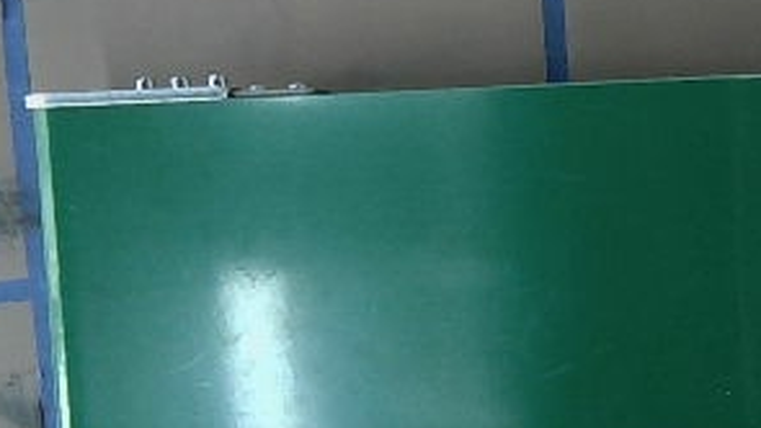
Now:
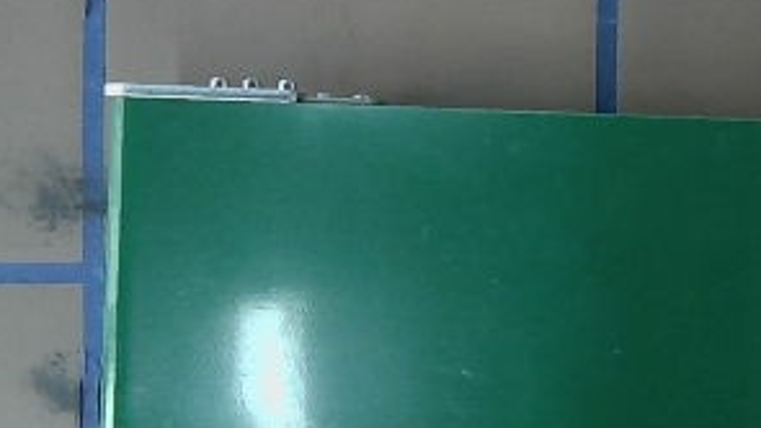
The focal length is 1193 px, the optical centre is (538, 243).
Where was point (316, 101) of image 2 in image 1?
[249, 96]
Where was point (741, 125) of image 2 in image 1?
[698, 85]
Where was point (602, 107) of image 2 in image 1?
[553, 74]
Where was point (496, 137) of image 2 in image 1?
[442, 119]
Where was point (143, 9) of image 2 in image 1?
[62, 7]
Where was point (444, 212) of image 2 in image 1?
[395, 202]
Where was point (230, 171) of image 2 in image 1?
[166, 177]
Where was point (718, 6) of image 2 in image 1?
out of view
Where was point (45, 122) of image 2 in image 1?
out of view
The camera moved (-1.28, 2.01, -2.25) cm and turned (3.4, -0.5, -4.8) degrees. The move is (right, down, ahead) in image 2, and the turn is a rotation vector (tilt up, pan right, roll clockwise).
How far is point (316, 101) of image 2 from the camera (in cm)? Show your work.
Same point in image 1: (249, 96)
Lens distortion: small
Without the rotation = (249, 96) rotated by (-3.4, 0.5, 4.8) degrees = (272, 145)
Disparity in x = 272 − 316 = -44 px
Pixels from centre = 272 − 538 = -266 px
Depth = (focal length × move right − pixels from centre × move ahead) / disparity = (1193 × (-1.28) − (-266) × (-2.25)) / (-44) = (-1527.04 − 598.5) / (-44) = -2125.54 / (-44) = 48.3 cm
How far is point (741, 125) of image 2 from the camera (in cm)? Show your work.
Same point in image 1: (698, 85)
Lens distortion: small
Without the rotation = (698, 85) rotated by (-3.4, 0.5, 4.8) degrees = (717, 171)
Disparity in y = 171 − 125 = 46 px
Pixels from centre = 171 − 243 = -72 px
Depth = (focal length × move down − pixels from centre × move ahead) / disparity = (1193 × 2.01 − (-72) × (-2.25)) / 46 = (2397.93 − 162) / 46 = 2235.93 / 46 = 48.6 cm
